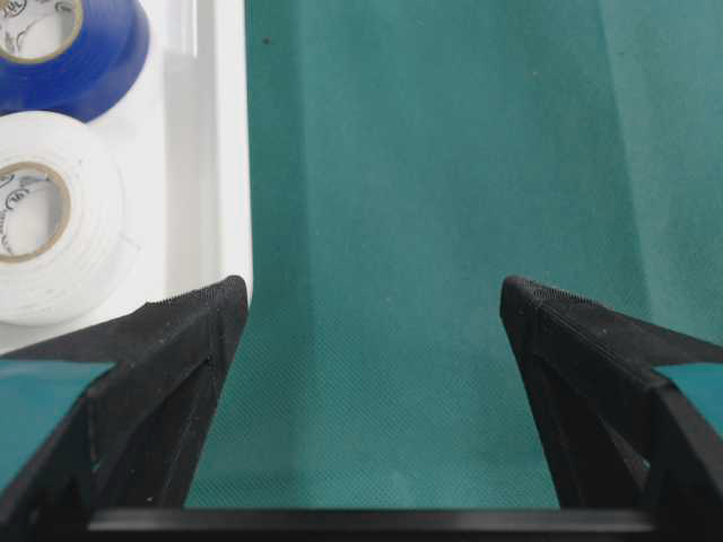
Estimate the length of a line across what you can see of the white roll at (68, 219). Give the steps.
Physical span ~ 7.2 cm
Edge pixels: (68, 117), (68, 318)
Apparent span = 318 - 117 = 201 px
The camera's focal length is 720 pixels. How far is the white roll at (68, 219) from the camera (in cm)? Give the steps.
Distance = focal length * physical span / apparent span = 720 * 7.2 / 201 = 25.8 cm
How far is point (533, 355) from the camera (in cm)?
14.0
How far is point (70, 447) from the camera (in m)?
0.10
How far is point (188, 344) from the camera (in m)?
0.13
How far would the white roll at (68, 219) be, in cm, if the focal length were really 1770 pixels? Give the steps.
Distance = focal length * physical span / apparent span = 1770 * 7.2 / 201 = 63.4 cm
